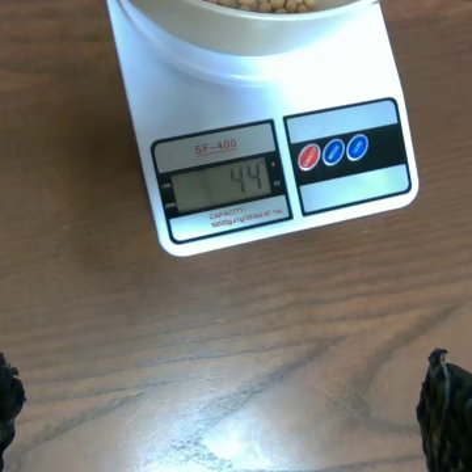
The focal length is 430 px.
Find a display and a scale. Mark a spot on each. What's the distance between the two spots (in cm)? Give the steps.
Display: at (215, 185), depth ≈ 22.5 cm
Scale: at (274, 139), depth ≈ 23.0 cm
Offset across the image ≈ 4.0 cm
Depth offset = 23.0 - 22.5 = 0.5 cm
Total distance = √(offset across the image² + depth offset²) = √(4.0² + 0.5²) = 4.0 cm
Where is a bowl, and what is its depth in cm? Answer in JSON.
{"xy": [234, 32], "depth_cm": 16.4}
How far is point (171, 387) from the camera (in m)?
0.232
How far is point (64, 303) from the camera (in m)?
0.229
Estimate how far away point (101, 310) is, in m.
0.231
